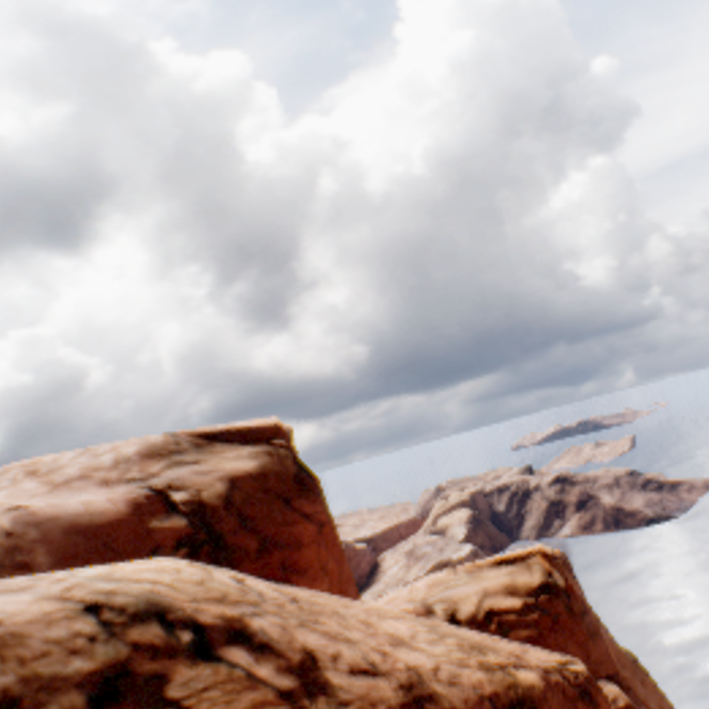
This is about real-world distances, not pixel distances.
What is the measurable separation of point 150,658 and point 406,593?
28077mm

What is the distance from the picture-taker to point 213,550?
2032 centimetres

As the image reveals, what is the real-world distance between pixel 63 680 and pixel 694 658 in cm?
7346

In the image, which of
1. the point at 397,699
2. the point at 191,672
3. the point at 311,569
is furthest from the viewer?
the point at 311,569

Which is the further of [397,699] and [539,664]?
[539,664]

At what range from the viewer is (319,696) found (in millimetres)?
13248

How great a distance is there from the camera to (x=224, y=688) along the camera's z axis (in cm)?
1276

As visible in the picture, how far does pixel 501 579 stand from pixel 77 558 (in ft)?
79.9

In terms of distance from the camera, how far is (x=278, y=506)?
22812 millimetres

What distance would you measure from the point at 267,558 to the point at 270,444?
14.5ft

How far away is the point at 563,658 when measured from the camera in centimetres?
1891

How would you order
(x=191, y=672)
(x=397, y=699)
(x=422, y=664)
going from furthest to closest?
(x=422, y=664) → (x=397, y=699) → (x=191, y=672)

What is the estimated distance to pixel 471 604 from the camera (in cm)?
3687

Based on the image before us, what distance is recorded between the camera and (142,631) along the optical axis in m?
13.3

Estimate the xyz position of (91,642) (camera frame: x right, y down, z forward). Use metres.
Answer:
(-3.27, 3.75, 12.80)

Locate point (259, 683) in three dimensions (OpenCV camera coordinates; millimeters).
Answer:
(-1135, 4538, 13091)

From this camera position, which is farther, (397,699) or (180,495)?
(180,495)

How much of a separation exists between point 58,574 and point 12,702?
318cm

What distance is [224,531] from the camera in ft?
68.5

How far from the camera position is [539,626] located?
35.7 metres

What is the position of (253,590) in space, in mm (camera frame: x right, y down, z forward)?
(-1583, 4218, 16814)

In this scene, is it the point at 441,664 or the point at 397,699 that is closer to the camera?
the point at 397,699

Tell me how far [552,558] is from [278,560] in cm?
2426
